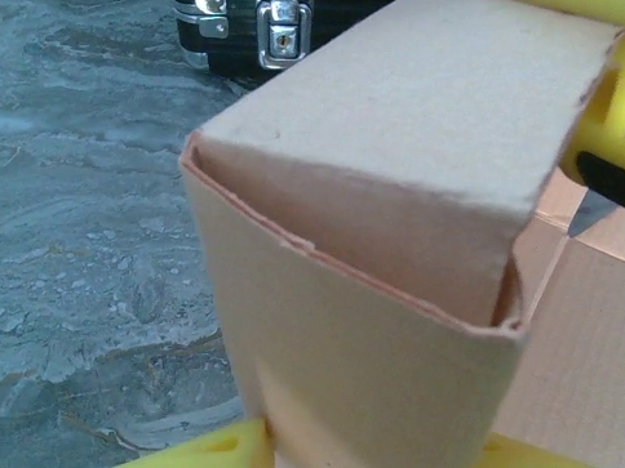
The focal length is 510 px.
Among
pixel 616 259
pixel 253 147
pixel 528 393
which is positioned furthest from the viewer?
pixel 616 259

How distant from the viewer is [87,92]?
259 millimetres

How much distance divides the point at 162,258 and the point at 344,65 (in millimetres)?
135

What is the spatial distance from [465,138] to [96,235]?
0.555 ft

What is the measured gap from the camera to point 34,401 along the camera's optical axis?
0.474 feet

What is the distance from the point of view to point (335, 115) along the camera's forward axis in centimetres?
5.7

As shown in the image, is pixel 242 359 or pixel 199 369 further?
pixel 199 369

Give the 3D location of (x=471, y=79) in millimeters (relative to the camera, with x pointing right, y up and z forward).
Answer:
(19, 18, 59)

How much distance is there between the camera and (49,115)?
0.243 meters

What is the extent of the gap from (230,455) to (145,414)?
79 millimetres

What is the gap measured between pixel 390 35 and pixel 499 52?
1.5 cm

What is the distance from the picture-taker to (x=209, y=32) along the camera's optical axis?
0.812 ft

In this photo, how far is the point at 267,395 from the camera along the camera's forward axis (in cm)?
8.0

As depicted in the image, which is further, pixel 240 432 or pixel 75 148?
pixel 75 148

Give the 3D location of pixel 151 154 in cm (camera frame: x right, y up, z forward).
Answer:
(-7.0, 3.5, 22.6)

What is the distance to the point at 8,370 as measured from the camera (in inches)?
5.95

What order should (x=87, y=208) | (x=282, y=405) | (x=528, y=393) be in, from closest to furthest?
(x=282, y=405) → (x=528, y=393) → (x=87, y=208)

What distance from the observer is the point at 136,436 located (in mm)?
138

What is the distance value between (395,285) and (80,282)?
151 mm

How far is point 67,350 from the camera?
157mm

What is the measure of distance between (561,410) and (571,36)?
0.374 ft

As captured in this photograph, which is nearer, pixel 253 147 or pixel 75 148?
pixel 253 147

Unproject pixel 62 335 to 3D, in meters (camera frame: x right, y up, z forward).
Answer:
(-0.078, -0.032, 0.160)
